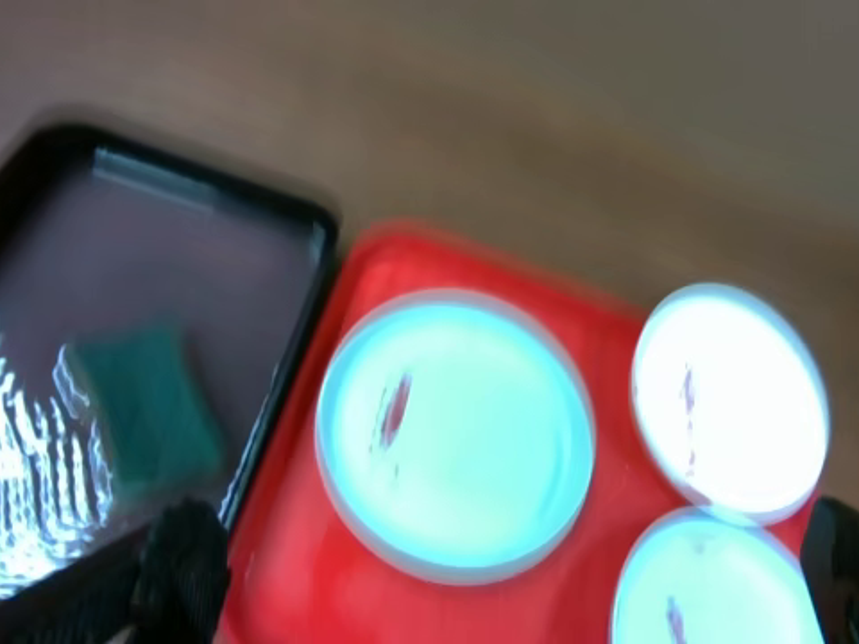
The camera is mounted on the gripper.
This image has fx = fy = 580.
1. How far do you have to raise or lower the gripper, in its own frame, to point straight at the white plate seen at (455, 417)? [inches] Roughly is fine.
down: 6 in
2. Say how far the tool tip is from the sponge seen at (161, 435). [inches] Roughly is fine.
11 in
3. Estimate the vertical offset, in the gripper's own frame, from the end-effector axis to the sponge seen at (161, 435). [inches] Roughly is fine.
down: 4 in
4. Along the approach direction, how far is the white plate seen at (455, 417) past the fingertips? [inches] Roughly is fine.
10 in
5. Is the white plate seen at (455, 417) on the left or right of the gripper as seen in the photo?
left
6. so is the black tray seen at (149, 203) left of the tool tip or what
yes
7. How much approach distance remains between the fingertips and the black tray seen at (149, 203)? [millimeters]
303 mm
